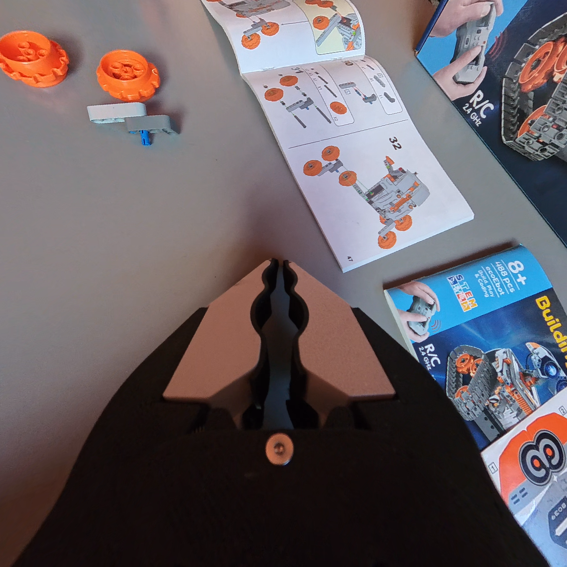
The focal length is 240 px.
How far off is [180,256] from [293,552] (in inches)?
5.55

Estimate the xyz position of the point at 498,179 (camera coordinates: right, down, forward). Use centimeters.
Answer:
(18.5, -8.9, 20.5)

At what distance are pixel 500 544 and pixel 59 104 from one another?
0.932ft

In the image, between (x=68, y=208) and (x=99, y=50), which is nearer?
(x=68, y=208)

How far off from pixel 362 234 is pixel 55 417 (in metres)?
0.20

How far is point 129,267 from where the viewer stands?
0.14m

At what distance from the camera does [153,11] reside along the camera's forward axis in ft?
0.67

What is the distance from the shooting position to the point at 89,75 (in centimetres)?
17.6

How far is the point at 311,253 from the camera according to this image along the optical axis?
0.531 feet

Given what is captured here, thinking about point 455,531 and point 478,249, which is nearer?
point 455,531

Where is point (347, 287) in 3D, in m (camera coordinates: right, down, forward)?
(0.042, 0.003, 0.158)

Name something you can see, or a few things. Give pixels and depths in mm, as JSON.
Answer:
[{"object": "blue box", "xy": [506, 92], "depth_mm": 188}, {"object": "blue pin", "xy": [143, 138], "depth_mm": 161}, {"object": "sticker sheet", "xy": [537, 475], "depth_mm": 137}, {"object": "smaller blue booklet", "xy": [475, 337], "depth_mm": 156}, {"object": "open instruction booklet", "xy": [353, 153], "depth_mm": 189}]

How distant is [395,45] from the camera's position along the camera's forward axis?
0.780 ft

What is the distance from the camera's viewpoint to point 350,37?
8.48 inches

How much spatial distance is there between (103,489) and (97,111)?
0.682ft

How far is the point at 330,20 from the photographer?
0.21 meters

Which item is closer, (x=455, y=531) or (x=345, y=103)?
(x=455, y=531)

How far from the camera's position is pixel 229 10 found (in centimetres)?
20.1
